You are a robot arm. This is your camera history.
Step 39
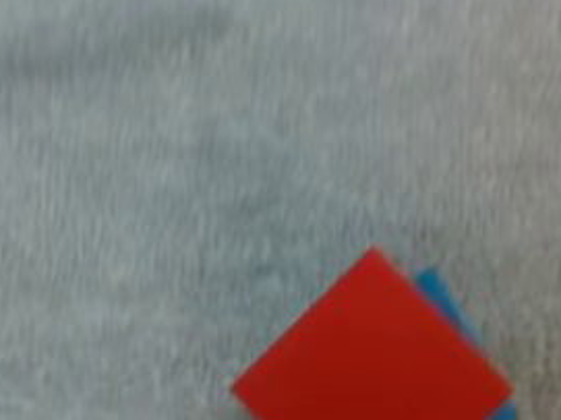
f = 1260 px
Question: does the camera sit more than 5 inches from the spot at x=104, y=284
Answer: Yes.

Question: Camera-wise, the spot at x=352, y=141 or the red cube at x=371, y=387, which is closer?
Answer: The red cube at x=371, y=387.

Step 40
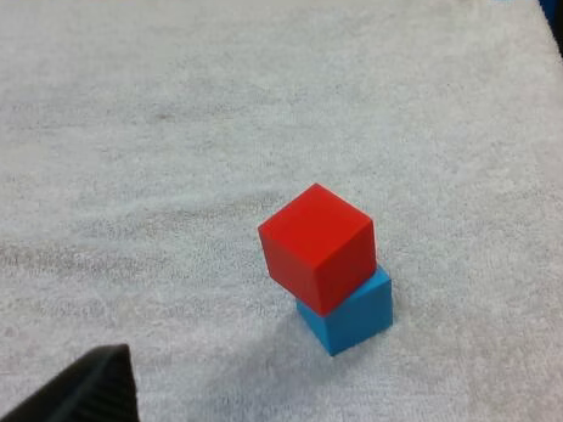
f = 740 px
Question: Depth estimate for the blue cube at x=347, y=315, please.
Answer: 14.0 inches.

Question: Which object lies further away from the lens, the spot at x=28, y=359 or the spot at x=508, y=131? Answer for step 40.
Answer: The spot at x=508, y=131.

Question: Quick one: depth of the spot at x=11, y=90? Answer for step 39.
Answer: 12.4 inches.

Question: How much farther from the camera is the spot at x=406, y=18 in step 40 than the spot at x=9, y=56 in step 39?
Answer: 10.9 inches.

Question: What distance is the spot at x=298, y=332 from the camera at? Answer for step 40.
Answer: 15.1 inches.

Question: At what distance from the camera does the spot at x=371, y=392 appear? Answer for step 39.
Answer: 9.3 inches.

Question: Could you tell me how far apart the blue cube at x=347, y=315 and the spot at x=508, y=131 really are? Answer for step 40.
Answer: 7.9 inches.

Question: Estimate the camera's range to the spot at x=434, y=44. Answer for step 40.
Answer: 22.2 inches.

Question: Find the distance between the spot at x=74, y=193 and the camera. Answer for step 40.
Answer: 18.8 inches.

